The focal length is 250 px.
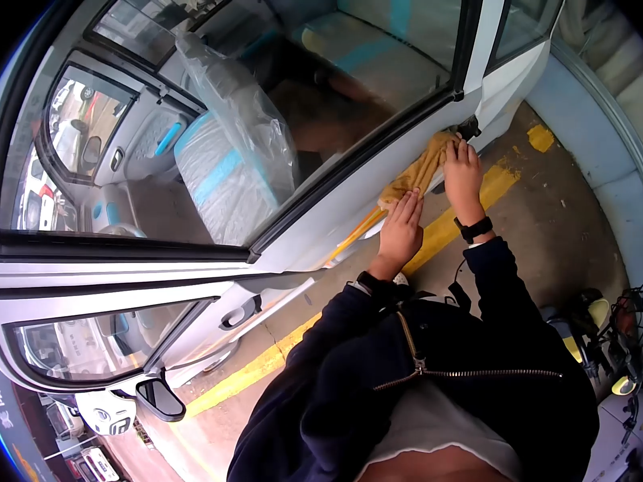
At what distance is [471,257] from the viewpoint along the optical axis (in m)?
0.402

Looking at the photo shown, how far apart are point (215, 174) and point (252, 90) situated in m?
0.651

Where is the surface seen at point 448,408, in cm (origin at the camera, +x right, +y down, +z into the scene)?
(10.6, 13.9, 15.1)

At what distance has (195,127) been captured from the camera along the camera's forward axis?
1.053 metres

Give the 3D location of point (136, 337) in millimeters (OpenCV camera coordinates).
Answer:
(-717, 353, 698)

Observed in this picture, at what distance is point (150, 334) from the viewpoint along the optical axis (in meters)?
0.759

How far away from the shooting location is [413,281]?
4.227ft

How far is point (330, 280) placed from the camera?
146.9 centimetres

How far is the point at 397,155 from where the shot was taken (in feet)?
1.702

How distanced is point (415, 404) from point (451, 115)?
0.514 meters

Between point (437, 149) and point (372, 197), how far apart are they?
0.202m

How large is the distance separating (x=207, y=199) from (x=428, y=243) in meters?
1.119

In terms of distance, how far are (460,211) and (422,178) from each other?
0.344ft

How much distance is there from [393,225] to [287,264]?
265mm

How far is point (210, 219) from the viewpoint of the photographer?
98.2 cm

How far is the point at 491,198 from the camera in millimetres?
1170

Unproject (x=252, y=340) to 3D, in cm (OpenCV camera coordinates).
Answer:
(-47.5, 66.7, 153.1)

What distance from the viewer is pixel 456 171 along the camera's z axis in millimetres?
387
